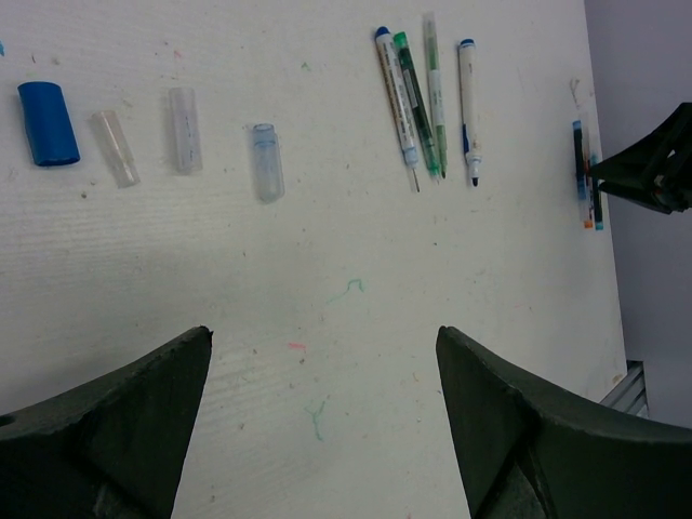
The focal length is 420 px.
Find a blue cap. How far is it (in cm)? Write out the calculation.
Position in the image: (47, 119)
Edges: (35, 82), (58, 164)
Size in the image = √((58 − 35)² + (164 − 82)²) = 85 px
Physical size ≈ 3.3 cm
Distance = focal length × physical size ÷ size in the image = 420 × 3.3 ÷ 85 = 16.3 cm
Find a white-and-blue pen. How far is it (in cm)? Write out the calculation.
Position in the image: (467, 48)
Edges: (465, 39), (474, 185)
Size in the image = √((474 − 465)² + (185 − 39)²) = 146 px
Physical size ≈ 13.6 cm
Distance = focal length × physical size ÷ size in the image = 420 × 13.6 ÷ 146 = 39.1 cm
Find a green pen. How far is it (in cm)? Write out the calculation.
Position in the image: (400, 38)
Edges: (399, 34), (437, 179)
Size in the image = √((437 − 399)² + (179 − 34)²) = 150 px
Physical size ≈ 11.8 cm
Distance = focal length × physical size ÷ size in the image = 420 × 11.8 ÷ 150 = 33.0 cm
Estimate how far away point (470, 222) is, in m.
0.39
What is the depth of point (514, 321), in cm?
43.3
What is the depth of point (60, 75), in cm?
18.1
